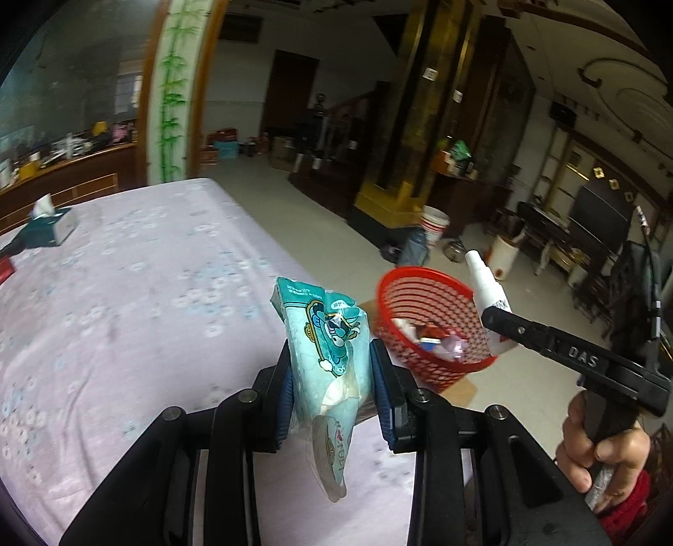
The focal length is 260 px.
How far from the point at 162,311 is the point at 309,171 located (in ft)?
10.612

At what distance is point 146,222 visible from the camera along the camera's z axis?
420mm

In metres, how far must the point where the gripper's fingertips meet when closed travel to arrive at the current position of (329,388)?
0.038

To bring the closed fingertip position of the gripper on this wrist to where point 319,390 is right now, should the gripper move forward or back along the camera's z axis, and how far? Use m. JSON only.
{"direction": "back", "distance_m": 0.040}

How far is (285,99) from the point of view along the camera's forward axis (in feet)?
12.790

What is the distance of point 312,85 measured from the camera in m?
3.929

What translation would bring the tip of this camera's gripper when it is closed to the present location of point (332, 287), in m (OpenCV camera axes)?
(-0.015, 0.018, 1.504)

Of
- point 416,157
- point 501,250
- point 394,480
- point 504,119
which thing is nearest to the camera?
point 394,480

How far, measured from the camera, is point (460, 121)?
7.261 feet

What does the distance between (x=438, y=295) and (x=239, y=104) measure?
186.64 inches

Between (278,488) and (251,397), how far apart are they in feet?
0.492

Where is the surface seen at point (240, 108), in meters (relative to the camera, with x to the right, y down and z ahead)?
(-1.657, -3.008, 3.589)

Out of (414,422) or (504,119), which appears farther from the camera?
(504,119)

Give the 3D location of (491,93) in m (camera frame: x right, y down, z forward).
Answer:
(1.709, -2.046, 1.895)

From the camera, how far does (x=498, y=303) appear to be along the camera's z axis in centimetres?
18.2

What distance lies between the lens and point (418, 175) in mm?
1914

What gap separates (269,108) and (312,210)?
9.634 ft

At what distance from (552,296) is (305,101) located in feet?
17.058

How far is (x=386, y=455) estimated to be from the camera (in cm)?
19.1

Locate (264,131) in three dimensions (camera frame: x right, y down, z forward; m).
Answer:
(-1.300, -2.735, 4.083)

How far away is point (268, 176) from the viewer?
318.0 cm

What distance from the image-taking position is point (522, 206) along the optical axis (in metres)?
2.626

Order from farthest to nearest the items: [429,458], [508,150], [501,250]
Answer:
1. [508,150]
2. [501,250]
3. [429,458]

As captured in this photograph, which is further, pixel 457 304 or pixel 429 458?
pixel 457 304

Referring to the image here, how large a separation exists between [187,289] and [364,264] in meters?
1.676

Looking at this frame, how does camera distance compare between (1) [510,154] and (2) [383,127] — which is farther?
(1) [510,154]

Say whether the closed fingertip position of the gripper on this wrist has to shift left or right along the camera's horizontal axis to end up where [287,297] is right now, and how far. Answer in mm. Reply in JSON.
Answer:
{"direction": "left", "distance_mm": 22}
